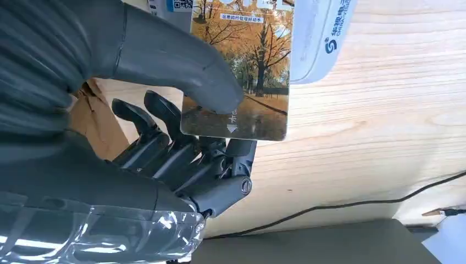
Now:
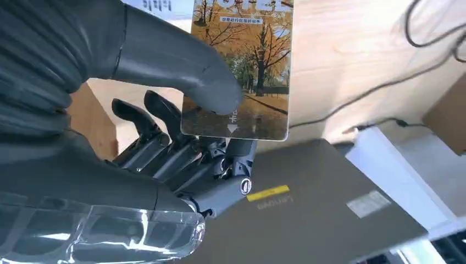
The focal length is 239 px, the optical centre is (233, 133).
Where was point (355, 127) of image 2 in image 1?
[441, 210]
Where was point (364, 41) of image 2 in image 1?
out of view
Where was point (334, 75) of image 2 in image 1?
[423, 150]
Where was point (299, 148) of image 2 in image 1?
[363, 229]
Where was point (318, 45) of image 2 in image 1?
[407, 117]
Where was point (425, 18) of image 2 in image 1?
out of view
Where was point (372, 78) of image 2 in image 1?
out of view
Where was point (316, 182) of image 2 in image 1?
out of view
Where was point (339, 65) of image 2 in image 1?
[431, 140]
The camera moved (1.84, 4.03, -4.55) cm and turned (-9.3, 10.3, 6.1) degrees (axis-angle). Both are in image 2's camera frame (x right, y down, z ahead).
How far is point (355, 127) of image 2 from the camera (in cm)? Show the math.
In image 1: (441, 210)
Lens distortion: small
With the camera's turn undone = (441, 210) rotated by (9.3, -10.3, -6.1) degrees = (375, 145)
Shift in x = 375 - 355 = 20 px
Pixels from centre = 375 - 233 = 142 px
Depth = (focal length · move right - pixels from centre · move ahead) / shift = (239 · 1.84 - 142 · (-4.55)) / 20 = (439.76 - (-646.1)) / 20 = 1085.86 / 20 = 54.3 cm
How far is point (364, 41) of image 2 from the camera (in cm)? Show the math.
In image 1: out of view, so can't triangulate
Estimated depth ≈ 33.2 cm
